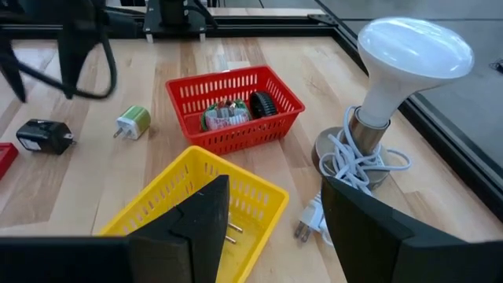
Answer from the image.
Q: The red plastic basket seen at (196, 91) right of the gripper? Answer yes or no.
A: No.
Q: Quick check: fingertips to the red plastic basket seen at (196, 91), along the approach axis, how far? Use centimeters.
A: About 26.6 cm.
